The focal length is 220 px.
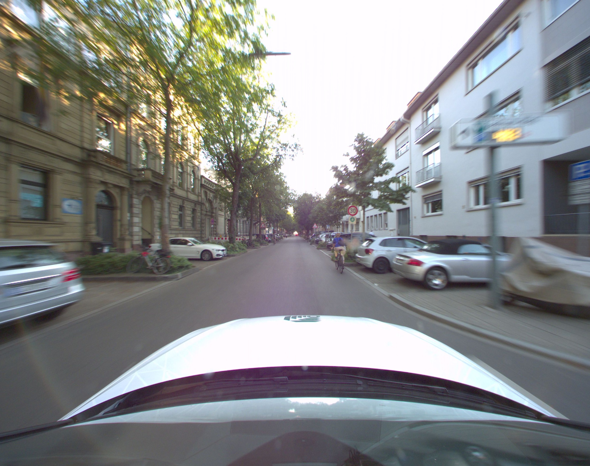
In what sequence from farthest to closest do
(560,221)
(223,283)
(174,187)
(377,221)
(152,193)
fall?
(377,221), (174,187), (152,193), (560,221), (223,283)

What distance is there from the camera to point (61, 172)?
10102mm

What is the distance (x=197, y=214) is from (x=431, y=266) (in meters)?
23.2

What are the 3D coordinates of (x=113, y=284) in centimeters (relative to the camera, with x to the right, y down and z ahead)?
(-596, 167, 710)

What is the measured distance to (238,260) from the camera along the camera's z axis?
1330 cm

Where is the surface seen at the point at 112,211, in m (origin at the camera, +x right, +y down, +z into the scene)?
(-11.24, -1.22, 13.28)

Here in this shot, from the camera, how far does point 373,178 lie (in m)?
11.1

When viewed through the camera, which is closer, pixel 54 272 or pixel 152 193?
pixel 54 272

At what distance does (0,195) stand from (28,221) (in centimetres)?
116

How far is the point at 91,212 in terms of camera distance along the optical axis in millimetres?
11381

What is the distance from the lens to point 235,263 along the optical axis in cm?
1189

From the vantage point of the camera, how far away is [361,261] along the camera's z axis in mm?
9033

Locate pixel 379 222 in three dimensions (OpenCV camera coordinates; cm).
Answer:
(883, -101, 2431)

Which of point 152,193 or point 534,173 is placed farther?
point 152,193

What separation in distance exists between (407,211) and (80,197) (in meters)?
22.6

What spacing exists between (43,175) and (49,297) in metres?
10.5

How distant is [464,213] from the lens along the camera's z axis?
38.9ft

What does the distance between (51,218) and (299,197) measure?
35.9 metres

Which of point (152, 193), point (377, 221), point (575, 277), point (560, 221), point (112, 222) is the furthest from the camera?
point (377, 221)

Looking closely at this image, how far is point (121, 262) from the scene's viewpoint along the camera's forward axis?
27.2 ft

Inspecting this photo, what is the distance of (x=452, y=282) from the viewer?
6.12m

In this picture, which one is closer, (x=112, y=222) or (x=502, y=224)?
(x=502, y=224)

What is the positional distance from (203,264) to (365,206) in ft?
28.9
